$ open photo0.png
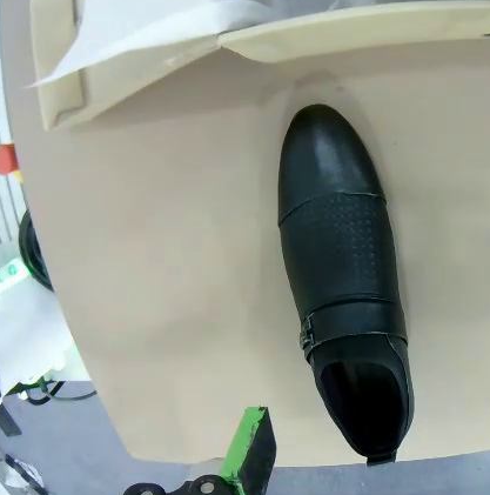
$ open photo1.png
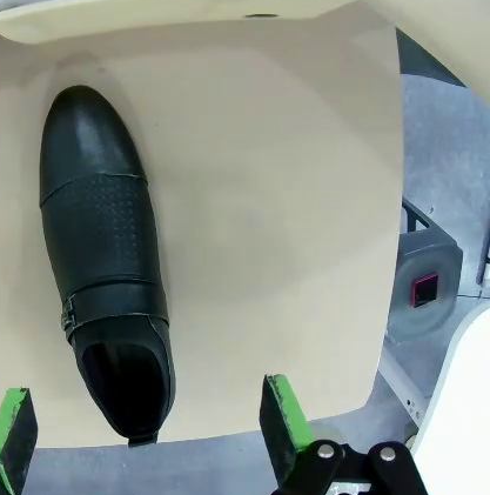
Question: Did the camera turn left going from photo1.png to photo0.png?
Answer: yes

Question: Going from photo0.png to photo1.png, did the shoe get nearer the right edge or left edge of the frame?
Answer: left edge

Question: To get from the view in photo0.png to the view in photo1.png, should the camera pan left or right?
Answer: right

